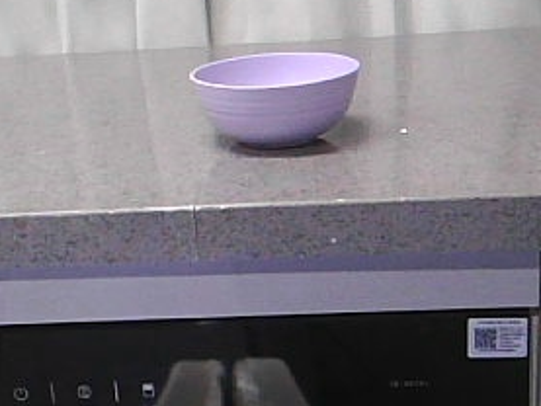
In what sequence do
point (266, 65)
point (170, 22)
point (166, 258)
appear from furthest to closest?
point (170, 22), point (266, 65), point (166, 258)

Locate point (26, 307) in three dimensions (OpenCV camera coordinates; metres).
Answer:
(-0.171, 0.073, 0.674)

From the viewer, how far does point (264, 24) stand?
1.233 meters

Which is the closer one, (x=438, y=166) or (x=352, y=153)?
(x=438, y=166)

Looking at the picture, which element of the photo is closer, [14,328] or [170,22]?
[14,328]

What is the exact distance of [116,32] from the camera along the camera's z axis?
1242 mm

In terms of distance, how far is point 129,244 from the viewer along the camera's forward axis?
63.8 centimetres

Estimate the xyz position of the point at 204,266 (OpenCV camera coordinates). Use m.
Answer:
(-0.045, 0.043, 0.655)

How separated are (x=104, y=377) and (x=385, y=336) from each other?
20.2cm

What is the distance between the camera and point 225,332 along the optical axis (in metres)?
0.678

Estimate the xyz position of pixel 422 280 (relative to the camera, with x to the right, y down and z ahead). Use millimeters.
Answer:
(101, 52, 656)

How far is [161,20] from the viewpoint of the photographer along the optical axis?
1226mm

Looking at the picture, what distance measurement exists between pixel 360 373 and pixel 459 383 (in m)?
0.069

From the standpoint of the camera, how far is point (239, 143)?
2.517 feet

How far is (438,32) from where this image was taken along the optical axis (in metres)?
1.219

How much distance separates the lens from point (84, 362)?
27.20 inches

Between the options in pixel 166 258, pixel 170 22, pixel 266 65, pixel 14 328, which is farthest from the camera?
pixel 170 22

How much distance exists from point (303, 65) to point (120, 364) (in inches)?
11.51

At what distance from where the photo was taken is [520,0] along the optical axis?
120.5 cm

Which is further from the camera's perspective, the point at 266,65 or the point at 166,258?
the point at 266,65

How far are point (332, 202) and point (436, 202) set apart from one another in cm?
6.5

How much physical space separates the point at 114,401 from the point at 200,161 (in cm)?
18.8

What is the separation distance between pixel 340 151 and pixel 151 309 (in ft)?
0.605
